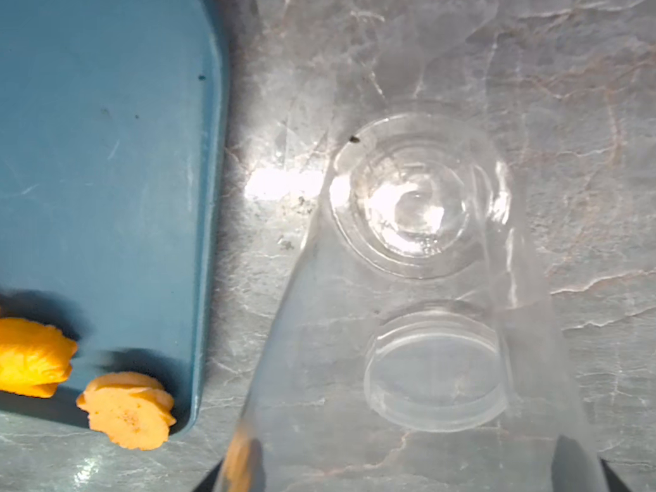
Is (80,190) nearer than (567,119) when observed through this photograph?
No

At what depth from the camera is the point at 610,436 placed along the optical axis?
203 mm

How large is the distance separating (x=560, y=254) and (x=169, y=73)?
5.44 inches

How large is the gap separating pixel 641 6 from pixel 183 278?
0.567ft

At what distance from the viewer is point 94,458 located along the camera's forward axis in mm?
296

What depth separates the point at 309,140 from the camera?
0.14 metres

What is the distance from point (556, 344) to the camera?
0.549ft

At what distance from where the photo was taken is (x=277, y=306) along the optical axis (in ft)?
0.60

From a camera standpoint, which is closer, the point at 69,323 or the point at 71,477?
the point at 69,323

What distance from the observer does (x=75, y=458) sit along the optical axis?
29.9cm

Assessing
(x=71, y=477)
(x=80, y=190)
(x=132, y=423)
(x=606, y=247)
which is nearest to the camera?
(x=606, y=247)

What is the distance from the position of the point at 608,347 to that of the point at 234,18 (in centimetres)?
18.1

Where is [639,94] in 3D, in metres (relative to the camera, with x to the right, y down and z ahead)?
(0.089, -0.041, 0.106)

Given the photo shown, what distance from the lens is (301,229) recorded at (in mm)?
157

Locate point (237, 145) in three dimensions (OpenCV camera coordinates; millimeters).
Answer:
(-27, -30, 142)

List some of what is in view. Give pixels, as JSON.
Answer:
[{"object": "jar", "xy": [421, 223]}, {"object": "clear lid", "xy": [434, 368]}]

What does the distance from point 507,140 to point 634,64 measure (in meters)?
0.04

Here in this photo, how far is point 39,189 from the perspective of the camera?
0.544 ft
